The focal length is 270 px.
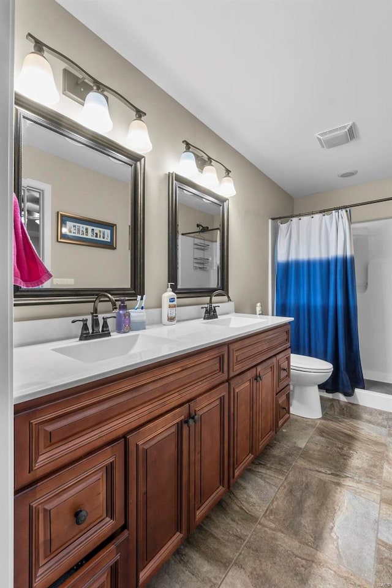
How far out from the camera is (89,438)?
72 cm

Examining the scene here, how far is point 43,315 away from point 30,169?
596 mm

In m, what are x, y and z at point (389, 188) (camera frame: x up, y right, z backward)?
(1.16, 2.13, -2.97)

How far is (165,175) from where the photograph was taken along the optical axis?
5.63 ft

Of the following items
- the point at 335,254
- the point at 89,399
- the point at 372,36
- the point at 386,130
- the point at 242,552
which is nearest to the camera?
the point at 89,399

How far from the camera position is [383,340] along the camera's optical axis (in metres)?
2.96

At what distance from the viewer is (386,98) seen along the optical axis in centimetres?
177

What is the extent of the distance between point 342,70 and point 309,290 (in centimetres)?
184

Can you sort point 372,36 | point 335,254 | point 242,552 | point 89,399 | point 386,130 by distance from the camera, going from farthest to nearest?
point 335,254
point 386,130
point 372,36
point 242,552
point 89,399

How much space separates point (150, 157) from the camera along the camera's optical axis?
161 cm

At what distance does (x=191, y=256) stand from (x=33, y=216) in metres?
1.03

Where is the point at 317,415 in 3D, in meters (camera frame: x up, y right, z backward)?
(-1.02, 1.02, -2.28)

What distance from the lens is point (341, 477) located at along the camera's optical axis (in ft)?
5.20

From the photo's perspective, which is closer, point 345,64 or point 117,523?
point 117,523

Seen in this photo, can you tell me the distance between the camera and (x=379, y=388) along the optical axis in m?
2.71

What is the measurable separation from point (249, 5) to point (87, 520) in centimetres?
203

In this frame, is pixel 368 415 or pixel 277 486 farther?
pixel 368 415

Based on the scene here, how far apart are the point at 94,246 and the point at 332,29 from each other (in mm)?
1574

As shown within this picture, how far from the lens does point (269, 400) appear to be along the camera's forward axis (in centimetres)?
172

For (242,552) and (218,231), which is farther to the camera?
(218,231)

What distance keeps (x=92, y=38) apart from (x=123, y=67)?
0.18 meters

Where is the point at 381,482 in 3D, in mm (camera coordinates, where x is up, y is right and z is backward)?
(-1072, 1058, -1544)

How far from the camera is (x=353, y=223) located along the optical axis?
317cm
